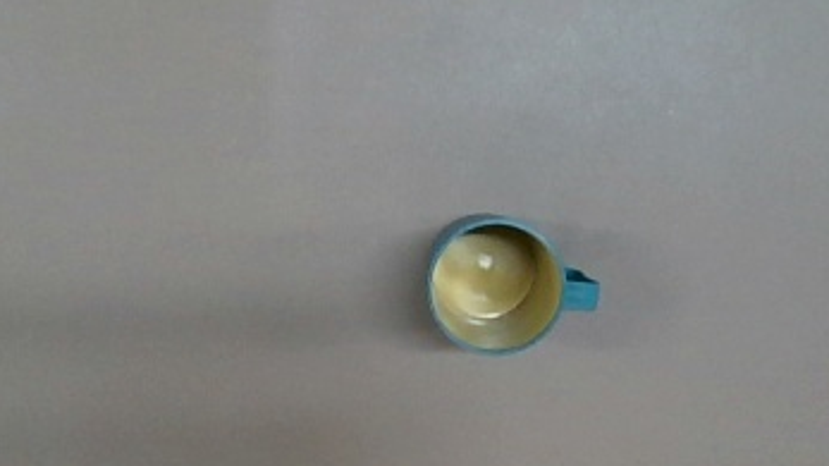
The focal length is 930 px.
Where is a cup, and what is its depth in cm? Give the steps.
Pixel: (498, 283)
Opposite edges: (454, 341), (545, 239)
Size in the image = √((545 − 454)² + (341 − 239)²) = 137 px
True size ≈ 9.0 cm
Depth = focal length × true size / size in the image = 930 × 9.0 / 137 = 61.1 cm
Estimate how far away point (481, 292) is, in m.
0.63
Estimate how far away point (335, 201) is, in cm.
63.3
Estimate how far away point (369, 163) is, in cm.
62.9
